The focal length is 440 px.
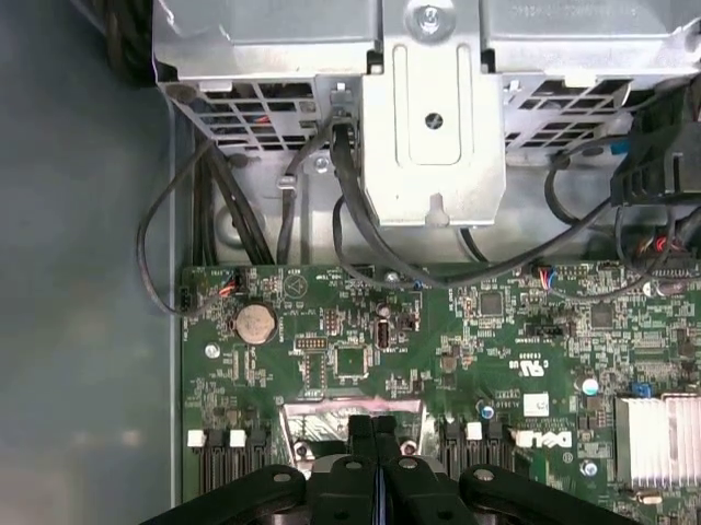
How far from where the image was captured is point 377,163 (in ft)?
0.48

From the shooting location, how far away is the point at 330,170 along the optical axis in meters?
0.24

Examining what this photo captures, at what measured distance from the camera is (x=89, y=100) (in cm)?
15.2

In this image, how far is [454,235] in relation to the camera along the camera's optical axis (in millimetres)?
242

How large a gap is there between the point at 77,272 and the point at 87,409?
4.8 cm

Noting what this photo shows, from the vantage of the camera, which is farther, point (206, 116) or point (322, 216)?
point (322, 216)

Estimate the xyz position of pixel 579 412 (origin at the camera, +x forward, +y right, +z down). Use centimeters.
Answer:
(22.5, 12.1, 7.6)

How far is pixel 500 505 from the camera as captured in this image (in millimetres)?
97

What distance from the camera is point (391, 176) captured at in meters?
0.15

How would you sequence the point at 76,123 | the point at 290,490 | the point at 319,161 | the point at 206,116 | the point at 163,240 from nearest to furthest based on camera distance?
the point at 290,490 < the point at 76,123 < the point at 206,116 < the point at 163,240 < the point at 319,161

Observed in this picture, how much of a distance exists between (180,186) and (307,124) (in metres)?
0.08

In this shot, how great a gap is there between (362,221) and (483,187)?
1.74 inches

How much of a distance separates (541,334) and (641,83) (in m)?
0.12

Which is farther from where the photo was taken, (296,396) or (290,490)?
(296,396)

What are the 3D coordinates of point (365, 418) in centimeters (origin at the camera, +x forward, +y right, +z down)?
(15.6, 0.6, 5.4)

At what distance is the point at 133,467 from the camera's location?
18.0 cm

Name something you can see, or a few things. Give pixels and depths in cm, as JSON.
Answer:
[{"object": "motherboard", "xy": [437, 349], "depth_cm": 22.6}, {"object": "drive cage", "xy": [433, 111], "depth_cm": 14.8}]

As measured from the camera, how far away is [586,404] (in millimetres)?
221
